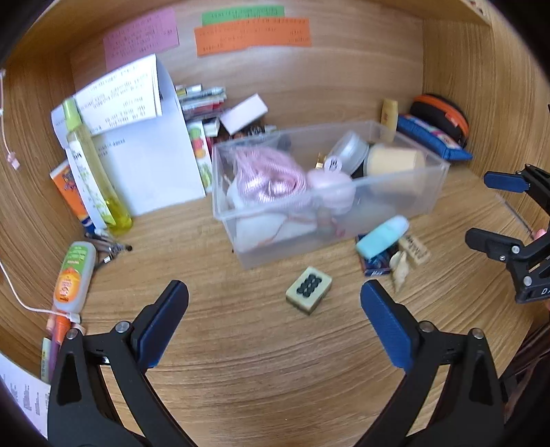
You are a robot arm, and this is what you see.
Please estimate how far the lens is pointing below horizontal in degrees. 42
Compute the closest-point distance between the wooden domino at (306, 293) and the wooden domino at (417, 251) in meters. 0.088
